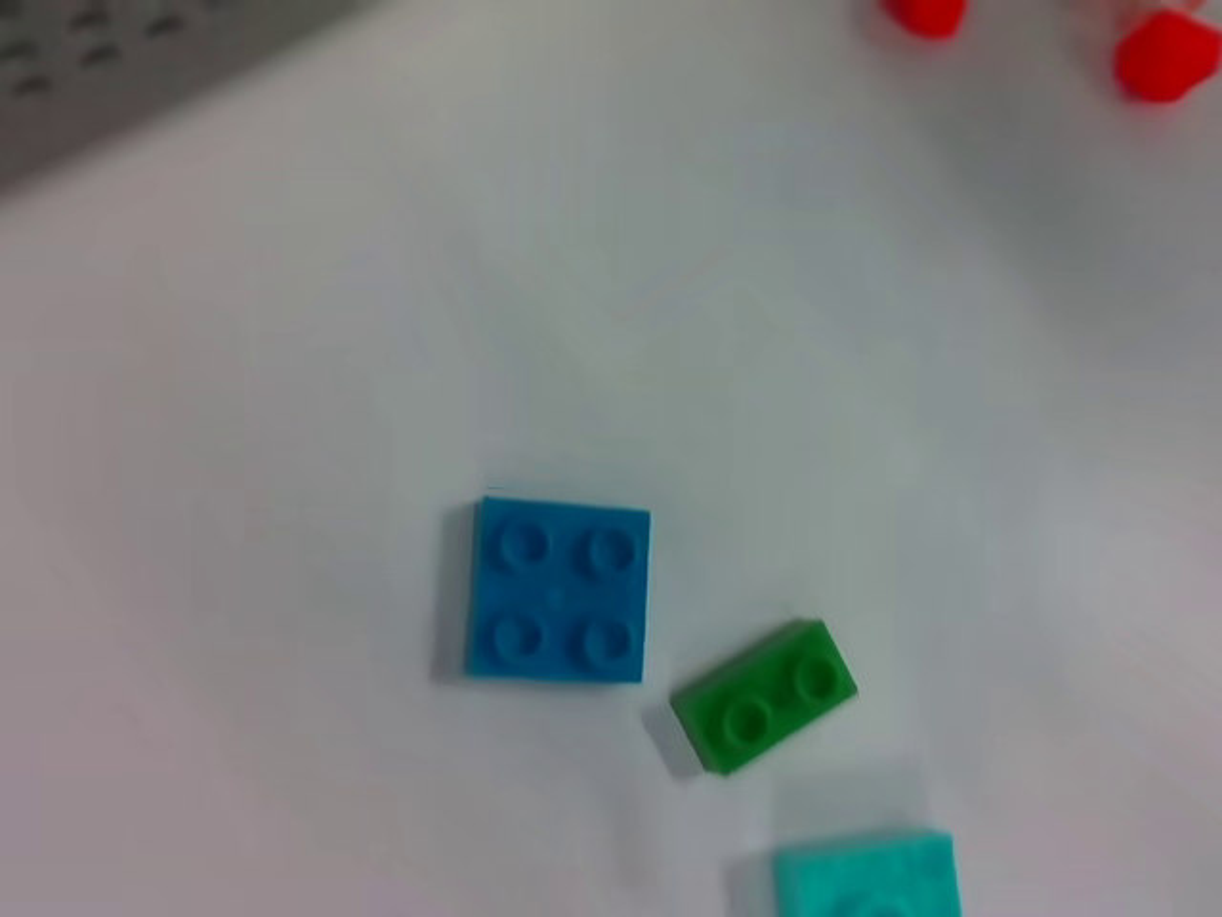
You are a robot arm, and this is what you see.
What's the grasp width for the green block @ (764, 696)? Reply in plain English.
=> About 0.7 inches.
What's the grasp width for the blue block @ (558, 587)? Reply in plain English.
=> About 1.3 inches.
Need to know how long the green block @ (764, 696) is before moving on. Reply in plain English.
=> About 1.3 inches.
